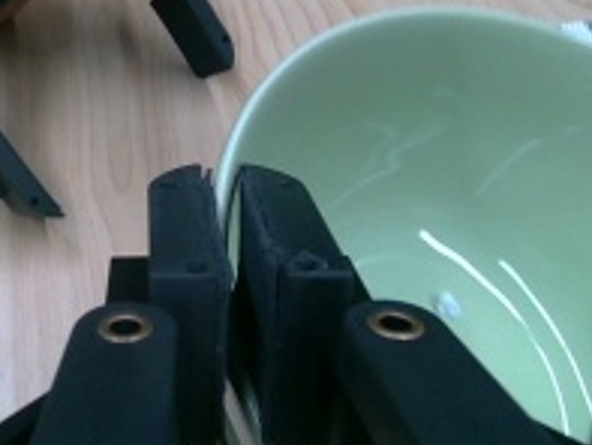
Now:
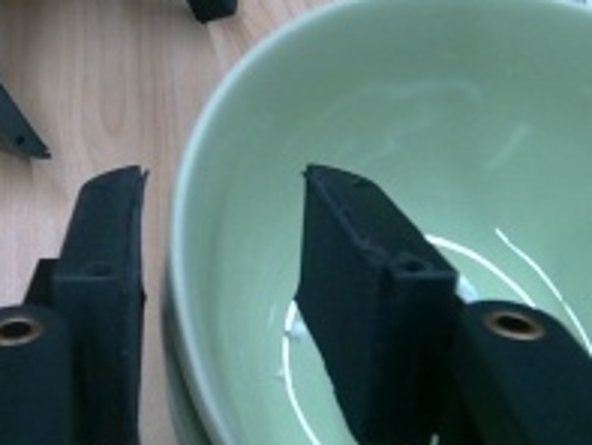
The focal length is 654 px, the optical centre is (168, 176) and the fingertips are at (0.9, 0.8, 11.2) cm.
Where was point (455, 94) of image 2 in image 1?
[446, 121]
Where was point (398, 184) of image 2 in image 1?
[397, 208]
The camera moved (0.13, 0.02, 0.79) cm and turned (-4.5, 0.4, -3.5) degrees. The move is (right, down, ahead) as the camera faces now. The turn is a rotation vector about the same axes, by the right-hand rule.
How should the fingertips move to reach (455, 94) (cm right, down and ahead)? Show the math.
In image 1: (446, 121)
Lens distortion: small
Without the rotation = (446, 121) rotated by (4.5, -0.4, 3.5) degrees = (447, 86)
Shift in x = 447 − 455 = -8 px, too small to triangulate
Depth ≈ 16.7 cm
Right of the camera = (x − centre x) × depth ÷ focal length = (455 − 168) × 16.7 ÷ 654 = 7.3 cm
Down from the camera = (y − centre y) × depth ÷ focal length = (94 − 176) × 16.7 ÷ 654 = -2.1 cm
From the fingertips = (right, down, depth) − fingertips = (7.3, -2.1, 16.7) − (0.9, 0.8, 11.2) = (6.4, -2.9, 5.5) cm
Between the fingers? no
